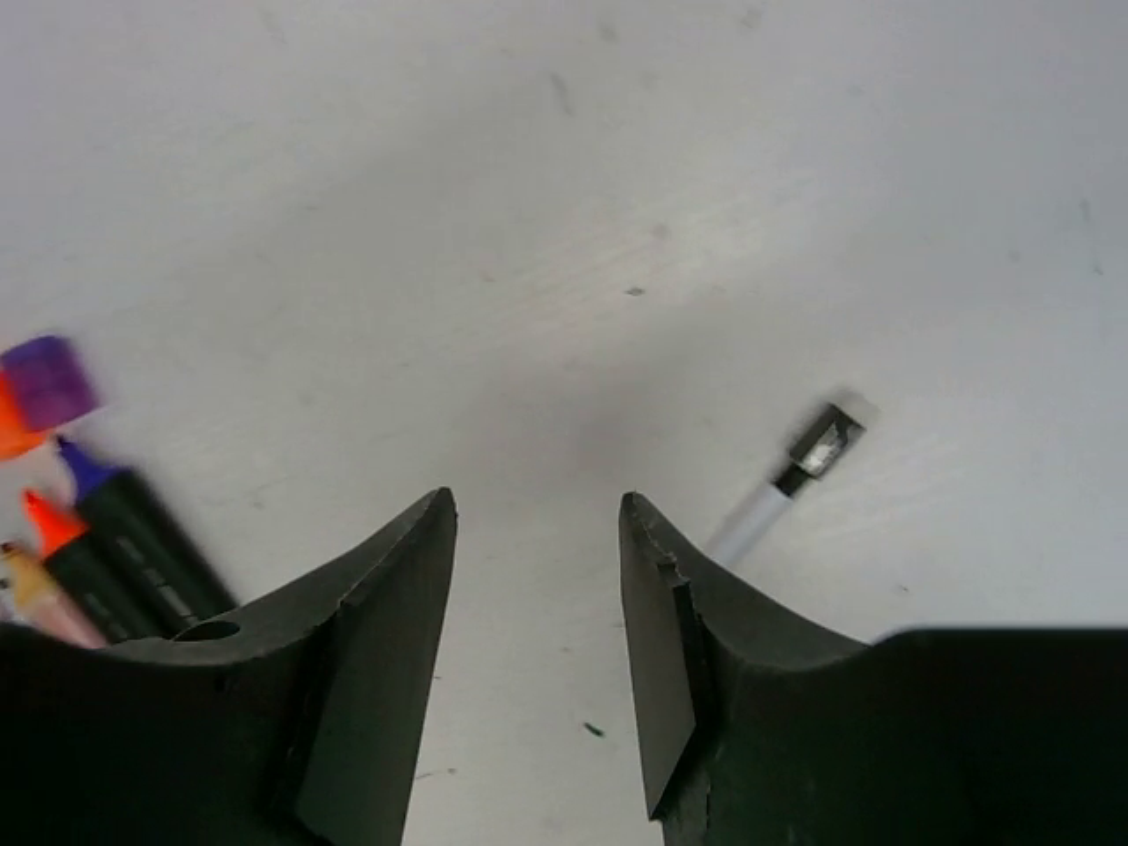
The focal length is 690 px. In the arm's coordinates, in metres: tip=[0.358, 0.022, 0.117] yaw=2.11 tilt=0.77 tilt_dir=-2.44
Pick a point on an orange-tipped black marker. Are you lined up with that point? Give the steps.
Orange-tipped black marker: at (73, 559)
Where the gripper would land if it went straight down: (591, 444)
Gap right in the image ≈ -0.201 m
Gap up in the image ≈ -0.049 m
Image right, in the arm's axes = (cos(yaw), sin(yaw)) = (cos(2.11), sin(2.11)) = (-0.513, 0.858)
Image up, in the arm's axes = (-sin(yaw), cos(yaw)) = (-0.858, -0.513)
Move = gap right × image right + gap up × image up = -0.201 × (-0.513, 0.858) + (-0.049) × (-0.858, -0.513) = (0.145, -0.147) m
Target = tip + move = (0.358, 0.022) + (0.145, -0.147) = (0.503, -0.125) m
Length of the move = √(0.145² + (-0.147)²) = 0.206 m
Lined up (within 0.02 m)? 0.206 ≥ 0.02, so no
